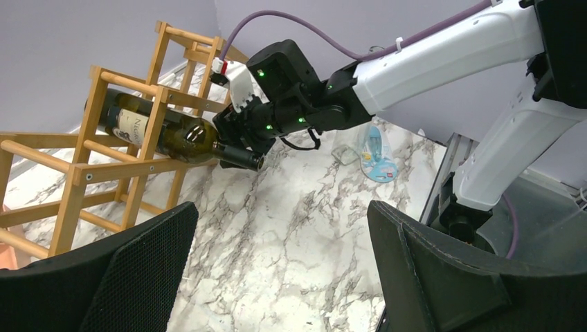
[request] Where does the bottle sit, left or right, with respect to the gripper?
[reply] left
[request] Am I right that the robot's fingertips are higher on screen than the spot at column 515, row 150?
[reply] no
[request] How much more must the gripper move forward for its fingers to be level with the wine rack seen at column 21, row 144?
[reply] about 15.8 cm
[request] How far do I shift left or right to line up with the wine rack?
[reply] 30.3 cm left
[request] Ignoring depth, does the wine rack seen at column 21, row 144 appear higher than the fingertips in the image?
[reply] yes
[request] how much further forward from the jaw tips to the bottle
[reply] about 23.7 cm
